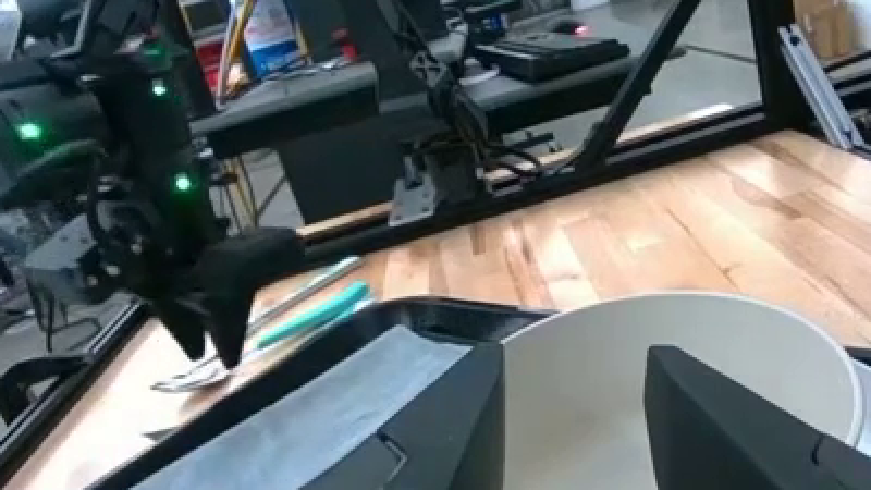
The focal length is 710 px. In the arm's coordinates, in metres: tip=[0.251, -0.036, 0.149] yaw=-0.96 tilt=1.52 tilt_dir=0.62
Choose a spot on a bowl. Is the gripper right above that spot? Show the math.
Bowl: pixel (589, 423)
Going straight down, the gripper lands: below the picture
Gap right in the picture ≈ -0.013 m
Gap up in the picture ≈ 0.190 m
Picture right, in the arm's axes = (cos(yaw), sin(yaw)) = (cos(-0.96), sin(-0.96)) = (0.574, -0.819)
Picture up, in the arm's axes = (-sin(yaw), cos(yaw)) = (0.819, 0.574)
Move = gap right · picture right + gap up · picture up = -0.013 · (0.574, -0.819) + 0.190 · (0.819, 0.574) = (0.148, 0.120) m
Goal = tip + move = (0.251, -0.036) + (0.148, 0.120) = (0.399, 0.084) m
Length of the move = √(0.148² + 0.120²) = 0.191 m
Lined up (within 0.02 m)? 0.191 ≥ 0.02, so no
